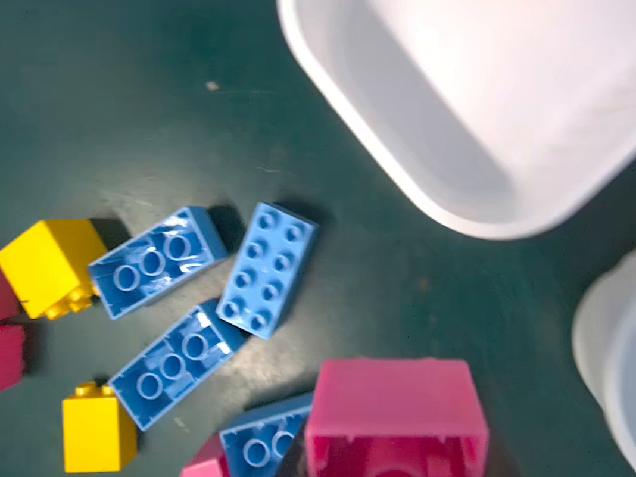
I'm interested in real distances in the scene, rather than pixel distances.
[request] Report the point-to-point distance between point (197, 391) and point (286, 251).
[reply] As the crow flies, point (197, 391) to point (286, 251) is 4.0 inches.
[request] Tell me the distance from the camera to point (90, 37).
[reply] The depth of point (90, 37) is 10.4 inches.
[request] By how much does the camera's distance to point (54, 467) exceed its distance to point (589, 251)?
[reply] The additional distance from the camera to point (54, 467), beyond point (589, 251), is 3.0 inches.
